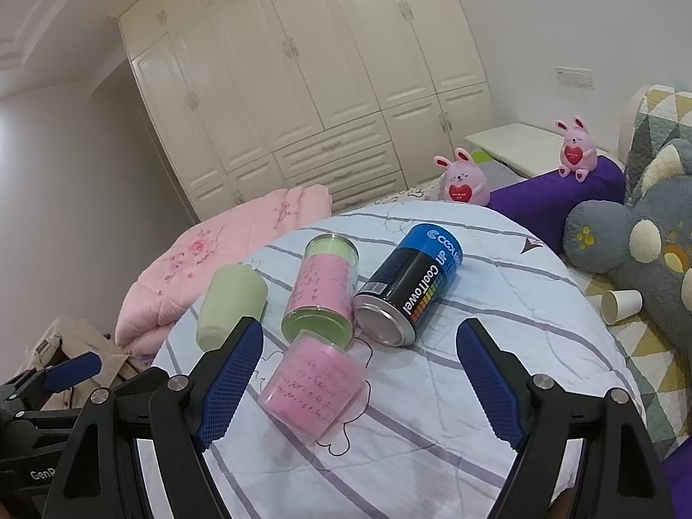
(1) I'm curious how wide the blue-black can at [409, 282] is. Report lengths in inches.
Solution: Close to 2.5 in.
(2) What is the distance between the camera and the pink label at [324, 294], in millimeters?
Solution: Around 265 mm.
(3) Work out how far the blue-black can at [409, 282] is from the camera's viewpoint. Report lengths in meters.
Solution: Around 0.244 m.
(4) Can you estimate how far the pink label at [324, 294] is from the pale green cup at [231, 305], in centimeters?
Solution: Just about 12.7 cm.
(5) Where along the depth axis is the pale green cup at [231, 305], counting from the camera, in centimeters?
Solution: I'd estimate 31.5 cm.
